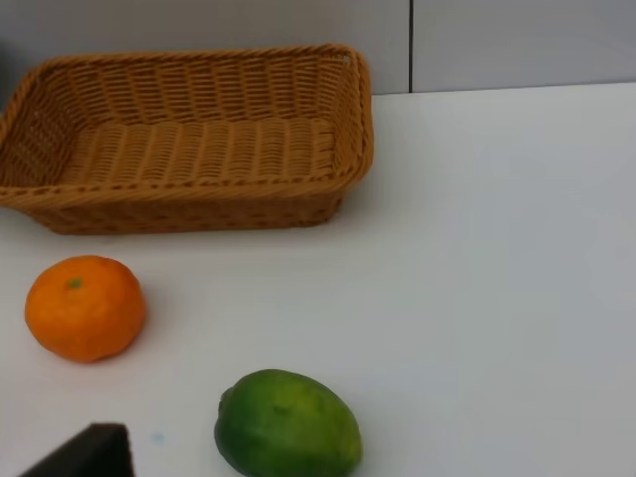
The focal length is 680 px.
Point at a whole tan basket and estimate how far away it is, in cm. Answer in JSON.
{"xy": [187, 136], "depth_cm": 63.5}
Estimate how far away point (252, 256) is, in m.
0.536
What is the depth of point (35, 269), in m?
0.533
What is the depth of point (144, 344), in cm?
48.0
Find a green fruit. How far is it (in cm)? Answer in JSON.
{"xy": [289, 429], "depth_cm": 36.1}
